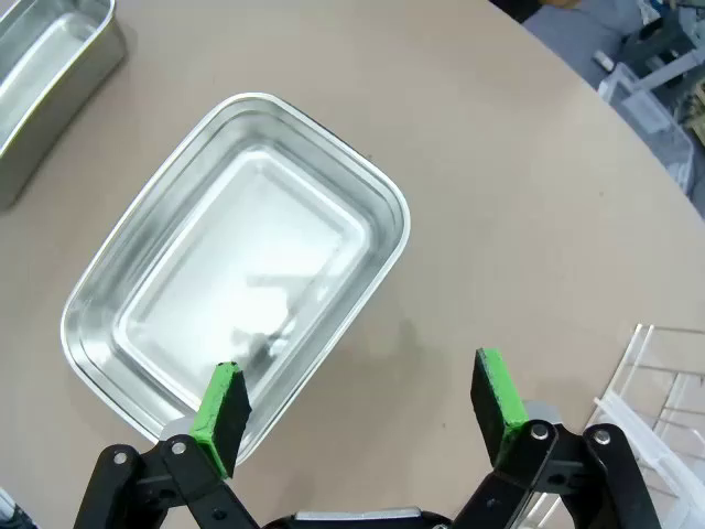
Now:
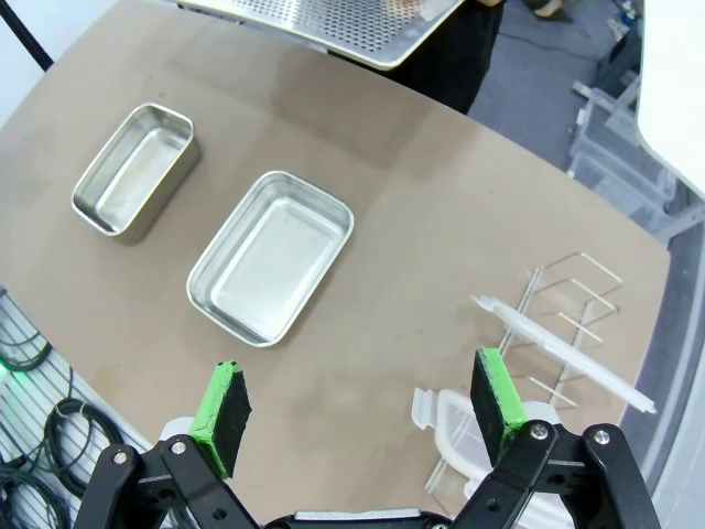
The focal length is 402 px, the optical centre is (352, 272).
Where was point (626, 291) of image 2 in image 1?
out of view
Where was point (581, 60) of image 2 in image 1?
[603, 29]
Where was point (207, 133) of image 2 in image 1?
[139, 21]
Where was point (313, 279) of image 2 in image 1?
[306, 314]
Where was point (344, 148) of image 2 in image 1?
[382, 70]
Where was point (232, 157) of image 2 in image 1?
[178, 61]
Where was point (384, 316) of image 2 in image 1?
[428, 391]
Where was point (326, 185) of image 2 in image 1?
[345, 132]
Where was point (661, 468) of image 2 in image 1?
hidden
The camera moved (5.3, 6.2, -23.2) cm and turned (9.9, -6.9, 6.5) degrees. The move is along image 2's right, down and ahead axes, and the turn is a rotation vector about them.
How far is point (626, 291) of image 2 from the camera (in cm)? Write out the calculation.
In image 1: out of view, so can't triangulate
Depth ~ 46.7 cm
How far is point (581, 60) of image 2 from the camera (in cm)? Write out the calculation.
In image 1: (603, 29)
Lens distortion: too large to triangulate
Depth ~ 170.7 cm
